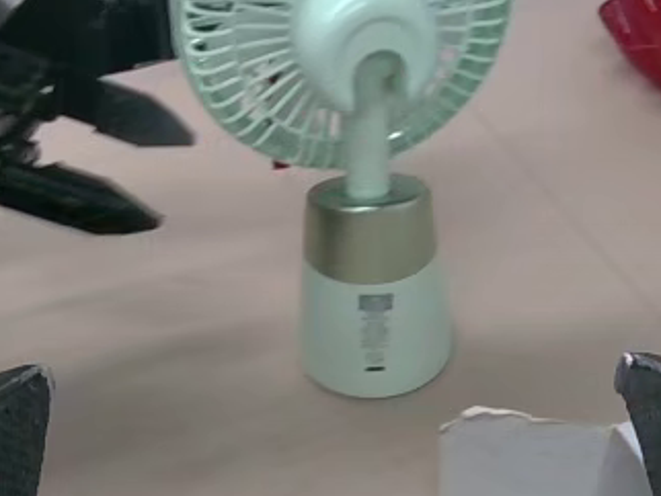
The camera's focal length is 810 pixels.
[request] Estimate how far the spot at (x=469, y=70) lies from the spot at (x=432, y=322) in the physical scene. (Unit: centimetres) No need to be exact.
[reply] approx. 11 centimetres
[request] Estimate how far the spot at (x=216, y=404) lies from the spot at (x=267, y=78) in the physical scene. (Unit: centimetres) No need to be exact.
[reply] approx. 16 centimetres
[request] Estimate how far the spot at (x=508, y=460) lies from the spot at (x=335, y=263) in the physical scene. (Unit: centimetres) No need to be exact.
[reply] approx. 11 centimetres
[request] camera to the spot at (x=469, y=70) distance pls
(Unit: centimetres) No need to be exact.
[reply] approx. 34 centimetres
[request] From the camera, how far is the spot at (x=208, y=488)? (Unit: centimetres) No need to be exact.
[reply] approx. 35 centimetres
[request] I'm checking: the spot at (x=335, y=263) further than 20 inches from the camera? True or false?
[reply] false
